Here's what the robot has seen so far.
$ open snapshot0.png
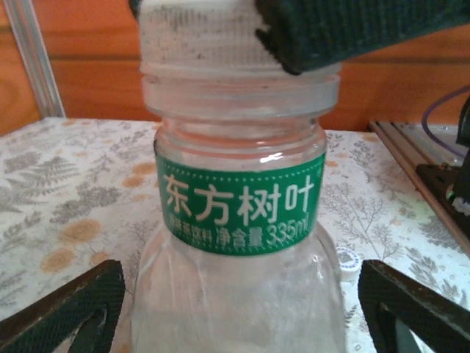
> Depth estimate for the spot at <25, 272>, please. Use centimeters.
approximately 25.3 centimeters
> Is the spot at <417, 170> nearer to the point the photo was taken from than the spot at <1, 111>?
yes
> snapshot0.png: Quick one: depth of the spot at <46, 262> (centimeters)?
approximately 26.2 centimeters
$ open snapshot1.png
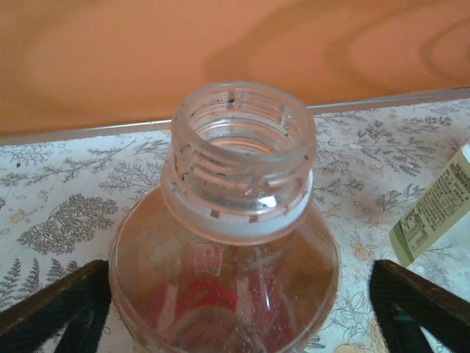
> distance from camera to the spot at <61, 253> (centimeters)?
approximately 22.0 centimeters
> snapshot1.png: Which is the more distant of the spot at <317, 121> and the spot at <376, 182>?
the spot at <317, 121>
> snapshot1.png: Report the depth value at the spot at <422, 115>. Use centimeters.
approximately 41.3 centimeters
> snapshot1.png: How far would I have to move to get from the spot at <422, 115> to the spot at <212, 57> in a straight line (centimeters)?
approximately 31.3 centimeters
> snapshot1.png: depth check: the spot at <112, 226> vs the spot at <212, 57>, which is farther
the spot at <212, 57>
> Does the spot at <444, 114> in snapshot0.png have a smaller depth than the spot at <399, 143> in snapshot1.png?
no
